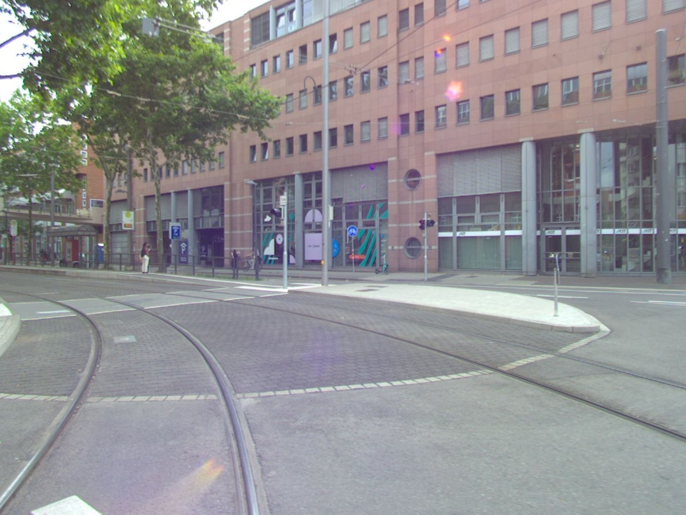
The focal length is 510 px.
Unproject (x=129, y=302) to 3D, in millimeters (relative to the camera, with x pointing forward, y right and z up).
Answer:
(15000, -6398, -1294)

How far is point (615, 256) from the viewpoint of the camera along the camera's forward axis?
25281 millimetres

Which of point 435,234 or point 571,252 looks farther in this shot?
point 435,234

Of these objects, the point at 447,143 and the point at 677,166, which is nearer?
the point at 677,166

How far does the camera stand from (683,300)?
1400 cm

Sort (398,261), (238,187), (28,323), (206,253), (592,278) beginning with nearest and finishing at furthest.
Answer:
(28,323)
(592,278)
(398,261)
(238,187)
(206,253)

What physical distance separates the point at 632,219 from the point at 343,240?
1676 cm

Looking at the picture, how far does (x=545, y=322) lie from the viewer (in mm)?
9516

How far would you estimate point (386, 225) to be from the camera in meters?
32.7

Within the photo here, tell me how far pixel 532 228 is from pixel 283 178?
1845 cm

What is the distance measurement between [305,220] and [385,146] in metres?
8.40

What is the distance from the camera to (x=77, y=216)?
61.1 m

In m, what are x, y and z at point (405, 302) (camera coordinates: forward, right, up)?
(13.13, 1.58, -1.11)

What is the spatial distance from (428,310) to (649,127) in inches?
736

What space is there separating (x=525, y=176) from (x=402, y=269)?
894 centimetres

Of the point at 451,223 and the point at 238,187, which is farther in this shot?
the point at 238,187

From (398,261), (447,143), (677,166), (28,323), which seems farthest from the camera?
(398,261)

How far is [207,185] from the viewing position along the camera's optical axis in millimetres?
43574

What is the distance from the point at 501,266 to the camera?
27.5 metres

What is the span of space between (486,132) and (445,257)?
7.17 m

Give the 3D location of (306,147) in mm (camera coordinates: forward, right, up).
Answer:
(35993, -2590, 7658)

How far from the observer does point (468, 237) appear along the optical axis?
29.1 metres

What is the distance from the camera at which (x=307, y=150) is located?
1416 inches
